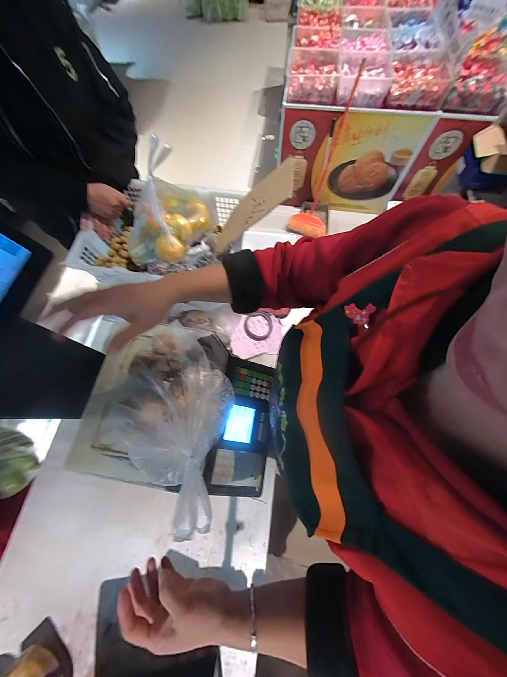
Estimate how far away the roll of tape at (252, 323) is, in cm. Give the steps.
Opposite edges: (243, 326), (273, 326)
Physical size ~ 9.7 cm
Size in pixels = 273 - 243 = 30 px
Focal length ~ 230 px
Depth = focal length * physical size / size in pixels = 230 * 9.7 / 30 = 74.4 cm
